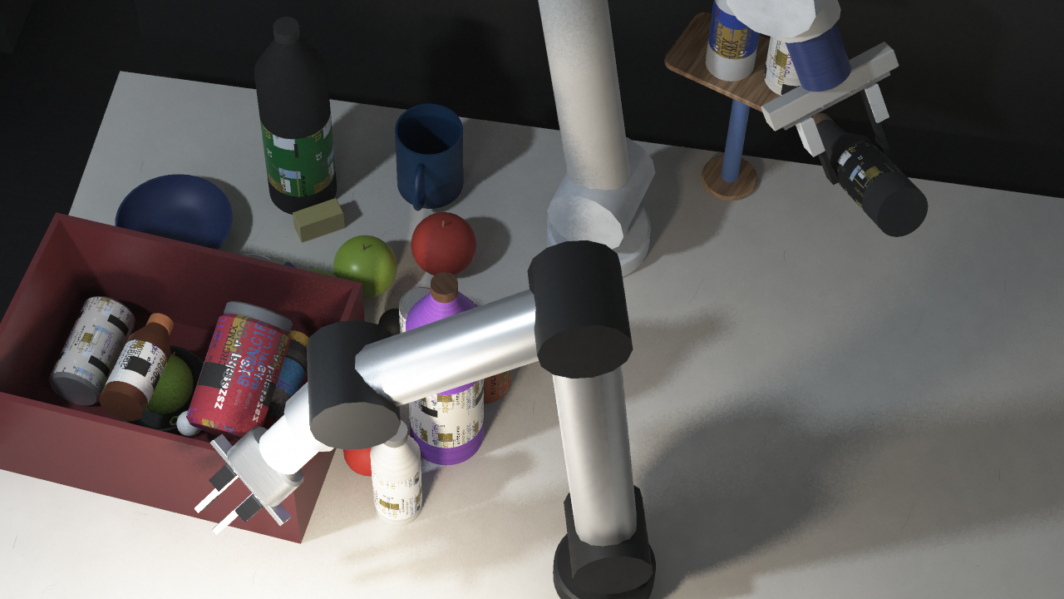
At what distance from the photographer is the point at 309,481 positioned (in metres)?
2.397

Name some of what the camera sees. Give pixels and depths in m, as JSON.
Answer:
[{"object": "bottle", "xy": [295, 120], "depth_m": 2.546}]

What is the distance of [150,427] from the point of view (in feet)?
8.206

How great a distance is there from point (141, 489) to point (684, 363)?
0.676 metres

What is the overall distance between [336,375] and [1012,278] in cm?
102.6

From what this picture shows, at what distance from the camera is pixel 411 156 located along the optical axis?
2.634m

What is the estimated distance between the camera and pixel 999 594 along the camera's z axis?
2.411 metres

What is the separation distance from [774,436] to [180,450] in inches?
28.07

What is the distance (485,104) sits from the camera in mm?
2963

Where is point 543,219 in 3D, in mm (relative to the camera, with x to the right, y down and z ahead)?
(15, -104, 2708)

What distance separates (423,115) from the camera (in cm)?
268.7

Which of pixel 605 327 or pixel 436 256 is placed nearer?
pixel 605 327

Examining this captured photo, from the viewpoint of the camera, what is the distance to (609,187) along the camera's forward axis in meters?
2.546

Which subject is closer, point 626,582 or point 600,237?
point 626,582

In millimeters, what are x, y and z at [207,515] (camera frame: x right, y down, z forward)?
(-377, 251, 2430)

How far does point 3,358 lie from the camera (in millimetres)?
2402

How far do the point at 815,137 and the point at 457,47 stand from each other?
711 mm
